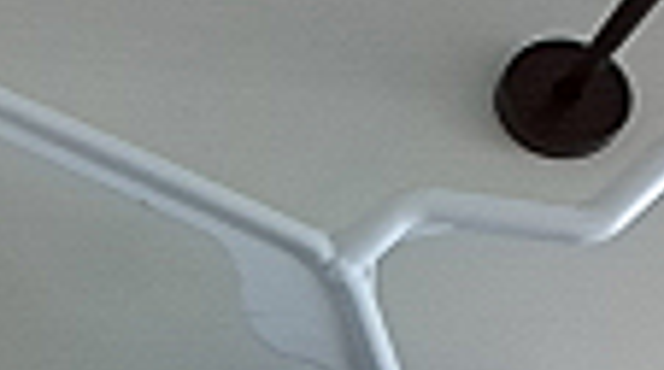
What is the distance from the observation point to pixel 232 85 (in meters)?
0.178

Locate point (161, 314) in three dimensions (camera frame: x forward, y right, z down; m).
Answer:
(0.151, -0.050, 0.038)

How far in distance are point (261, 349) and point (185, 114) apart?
3.13 inches

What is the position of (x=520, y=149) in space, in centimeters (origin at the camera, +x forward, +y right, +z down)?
(17.1, 6.0, -1.1)

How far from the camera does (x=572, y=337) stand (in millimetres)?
150

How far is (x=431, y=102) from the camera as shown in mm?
176

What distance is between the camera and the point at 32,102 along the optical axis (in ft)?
0.570

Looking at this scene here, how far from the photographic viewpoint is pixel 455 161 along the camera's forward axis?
169 mm

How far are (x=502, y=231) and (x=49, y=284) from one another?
137 mm

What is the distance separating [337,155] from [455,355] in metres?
0.071

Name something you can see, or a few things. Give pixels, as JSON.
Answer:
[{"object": "hanger", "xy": [343, 255]}]

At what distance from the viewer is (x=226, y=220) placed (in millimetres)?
159

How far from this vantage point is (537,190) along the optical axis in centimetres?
16.6

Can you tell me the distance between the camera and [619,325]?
15.2cm

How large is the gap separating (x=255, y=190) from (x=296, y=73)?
44 mm
